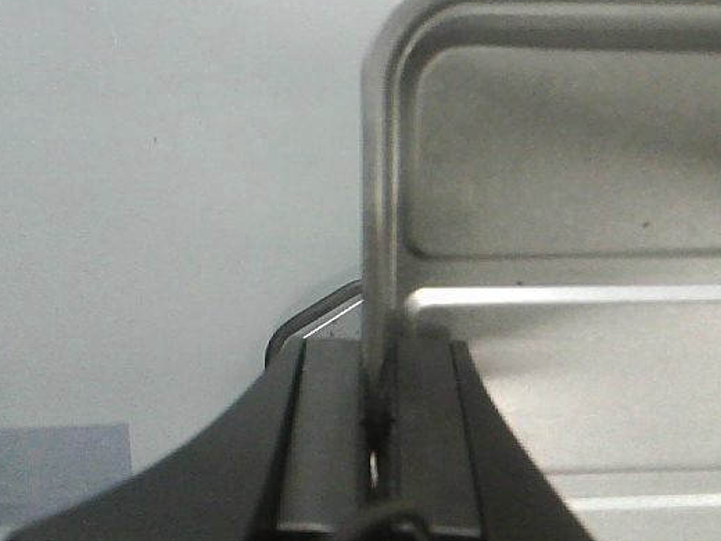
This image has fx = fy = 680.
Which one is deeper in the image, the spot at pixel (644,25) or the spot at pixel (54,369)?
The spot at pixel (54,369).
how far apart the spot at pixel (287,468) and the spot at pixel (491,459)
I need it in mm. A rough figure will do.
Approx. 26 mm.
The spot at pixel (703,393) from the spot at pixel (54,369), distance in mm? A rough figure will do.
Approx. 1115 mm.
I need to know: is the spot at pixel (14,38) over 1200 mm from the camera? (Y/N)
N.
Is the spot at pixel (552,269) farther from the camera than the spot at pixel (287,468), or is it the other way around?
The spot at pixel (552,269).
